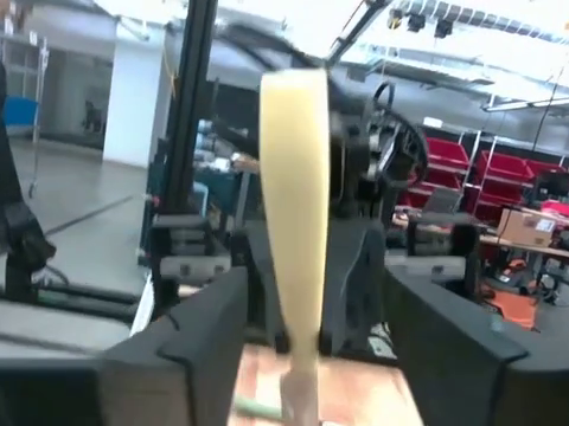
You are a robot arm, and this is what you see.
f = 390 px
Input: What is the distance between the camera and the spot at [488, 232], in centimeters?
Output: Around 308 cm.
Input: Tell me the distance between the camera and the spot at [295, 185]. (Unit: centimeters)
Output: Around 12 cm.
Input: I need to know: is the spot at [498, 253] nearer the camera than the spot at [260, 369] is?
Output: No.
Input: How far off is the spot at [55, 347] from whoever took this picture, in centimeters?
Output: Around 192 cm.
Input: How much distance lies between the spot at [498, 253] and the spot at [295, 185], point to point, in centimeters?
Output: Around 355 cm.
Input: I'd like to know the distance between the spot at [458, 38] and the spot at [260, 369]. (Unit: centimeters)
Output: Around 494 cm.
Input: I'd like the distance from the camera to the spot at [458, 38]. (Unit: centimeters)
Output: Around 448 cm.
